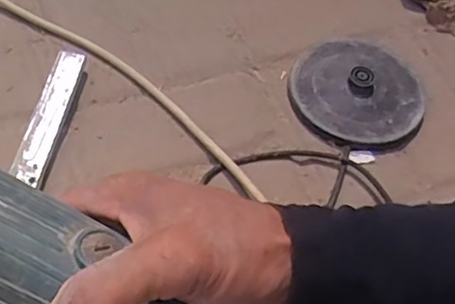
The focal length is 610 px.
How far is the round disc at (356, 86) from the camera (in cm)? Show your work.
Edge pixels: (288, 92), (423, 92)
Physical size: about 14.8 cm
Size in pixels = 423 - 288 = 135 px
Distance from the camera = focal length * physical size / size in pixels = 610 * 14.8 / 135 = 66.9 cm
